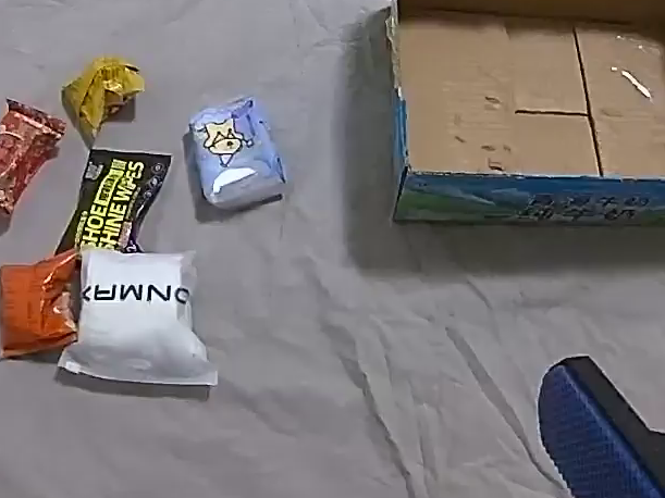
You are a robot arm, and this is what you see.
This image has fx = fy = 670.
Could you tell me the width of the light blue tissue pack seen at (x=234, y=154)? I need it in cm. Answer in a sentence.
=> The span of the light blue tissue pack seen at (x=234, y=154) from edge to edge is 7.5 centimetres.
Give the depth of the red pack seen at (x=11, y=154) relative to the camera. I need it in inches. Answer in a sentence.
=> The red pack seen at (x=11, y=154) has a depth from the camera of 23.5 inches.
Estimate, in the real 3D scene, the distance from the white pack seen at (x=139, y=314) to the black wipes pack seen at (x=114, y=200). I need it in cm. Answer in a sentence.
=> The real-world distance between the white pack seen at (x=139, y=314) and the black wipes pack seen at (x=114, y=200) is approximately 13.1 centimetres.
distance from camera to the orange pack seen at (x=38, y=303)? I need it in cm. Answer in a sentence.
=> The distance between the lens and the orange pack seen at (x=38, y=303) is 51.2 centimetres.
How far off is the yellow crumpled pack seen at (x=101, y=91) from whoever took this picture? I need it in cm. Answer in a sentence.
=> In this image, the depth of the yellow crumpled pack seen at (x=101, y=91) is roughly 62.1 centimetres.
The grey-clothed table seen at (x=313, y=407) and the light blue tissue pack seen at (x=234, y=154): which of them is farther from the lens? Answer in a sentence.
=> Of the two, the grey-clothed table seen at (x=313, y=407) and the light blue tissue pack seen at (x=234, y=154), the farther is the light blue tissue pack.
